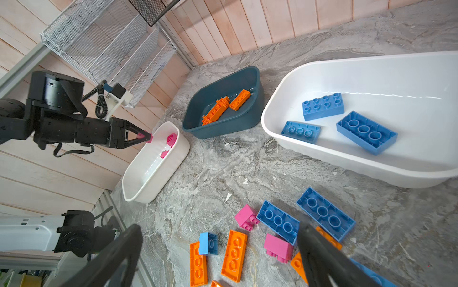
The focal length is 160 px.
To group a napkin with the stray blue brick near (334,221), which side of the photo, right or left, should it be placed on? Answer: right
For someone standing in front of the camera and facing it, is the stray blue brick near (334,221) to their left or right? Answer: left
